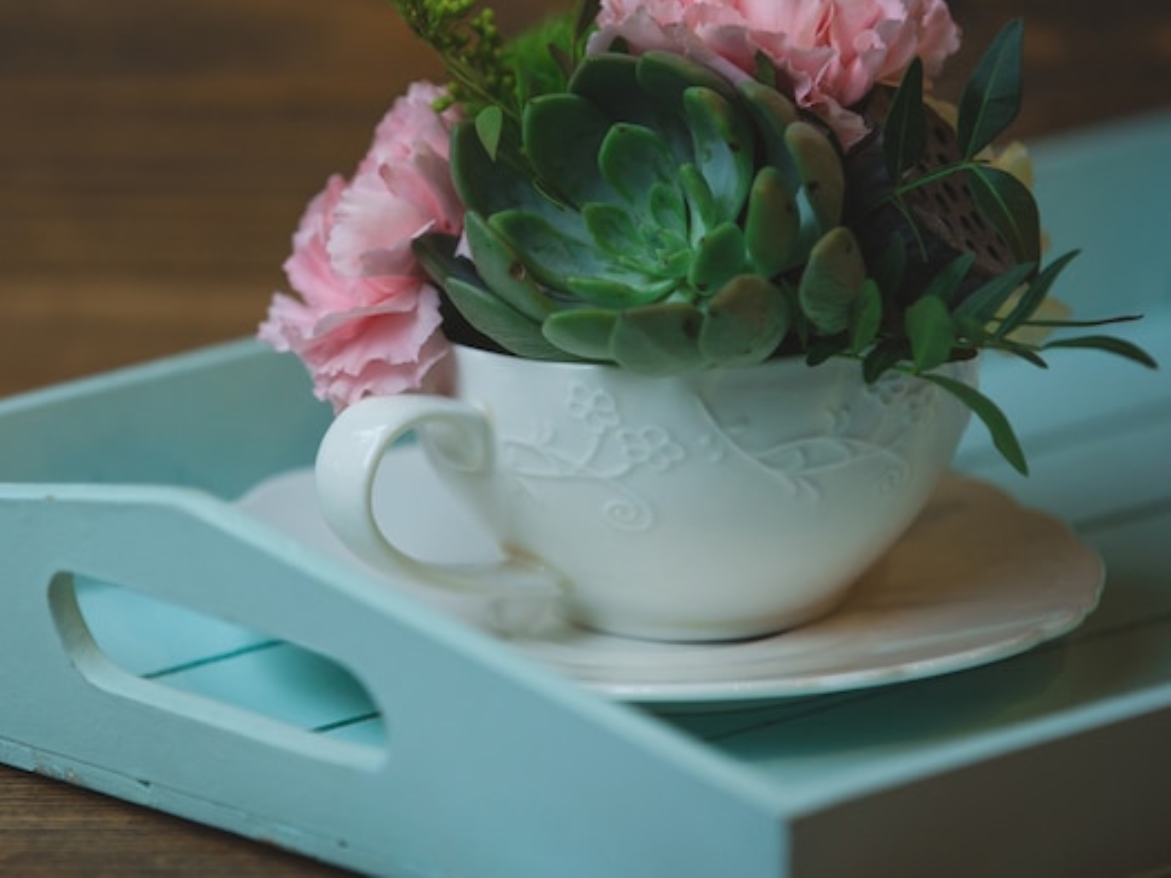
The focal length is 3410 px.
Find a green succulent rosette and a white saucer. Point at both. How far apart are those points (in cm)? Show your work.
Green succulent rosette: at (652, 223), depth ≈ 61.4 cm
White saucer: at (861, 643), depth ≈ 63.8 cm
Gap in the image plane ≈ 8.8 cm
Depth gap = 63.8 - 61.4 = 2.4 cm
Total distance = √(gap in the image plane² + depth gap²) = √(8.8² + 2.4²) = 9.1 cm
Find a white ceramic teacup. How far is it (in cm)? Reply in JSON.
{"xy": [658, 485], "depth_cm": 62.2}
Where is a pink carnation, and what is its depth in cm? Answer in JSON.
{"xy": [783, 23], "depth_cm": 62.3}
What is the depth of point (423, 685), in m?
0.57
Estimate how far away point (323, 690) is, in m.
0.67
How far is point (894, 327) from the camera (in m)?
0.61
